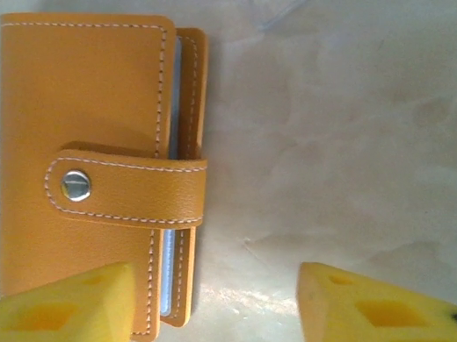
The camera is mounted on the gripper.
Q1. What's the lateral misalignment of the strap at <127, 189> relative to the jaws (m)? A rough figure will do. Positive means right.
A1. -0.03

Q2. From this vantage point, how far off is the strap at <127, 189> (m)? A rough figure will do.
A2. 0.10

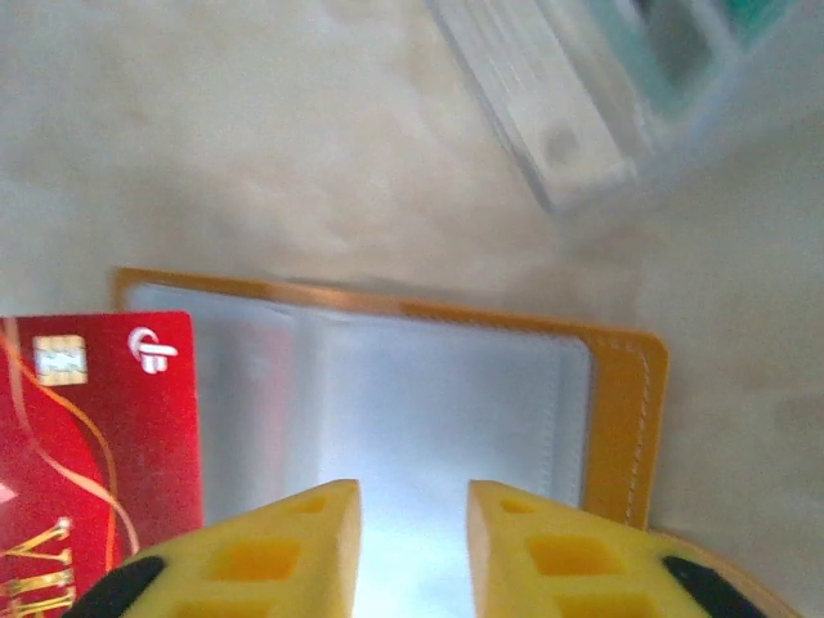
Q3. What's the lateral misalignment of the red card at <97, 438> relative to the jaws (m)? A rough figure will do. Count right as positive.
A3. -0.07

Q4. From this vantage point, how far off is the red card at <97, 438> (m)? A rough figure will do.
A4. 0.11

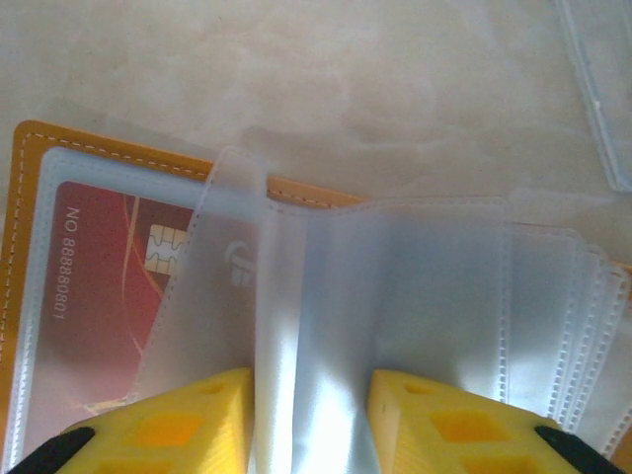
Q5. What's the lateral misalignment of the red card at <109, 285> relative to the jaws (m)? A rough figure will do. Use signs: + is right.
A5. -0.05

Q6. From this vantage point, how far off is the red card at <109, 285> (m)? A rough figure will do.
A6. 0.09

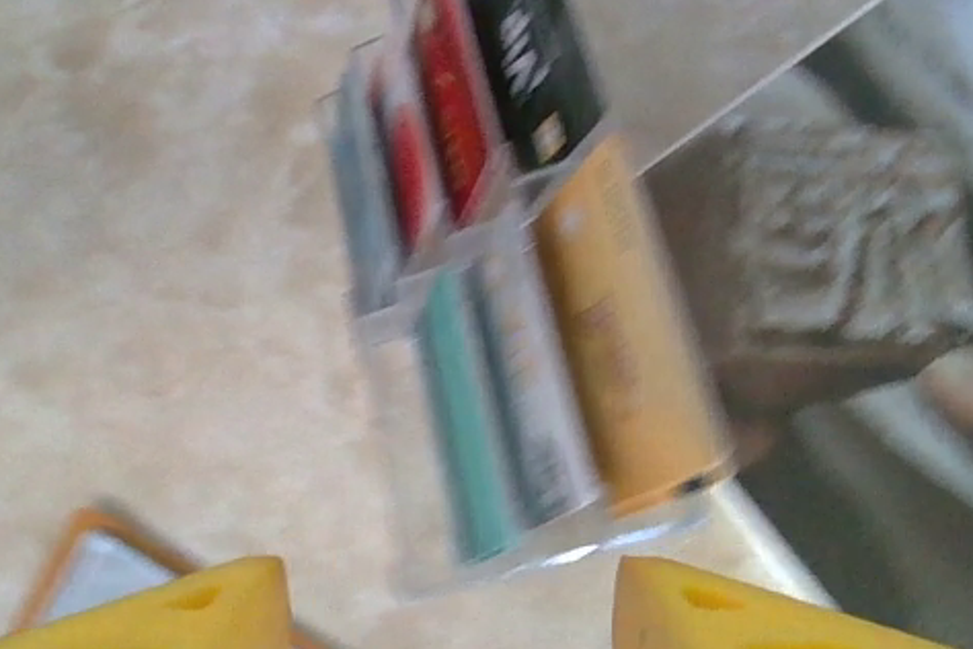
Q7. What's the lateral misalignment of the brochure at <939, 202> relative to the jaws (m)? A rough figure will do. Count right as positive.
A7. 0.15

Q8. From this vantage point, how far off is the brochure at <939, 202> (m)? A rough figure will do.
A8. 0.25

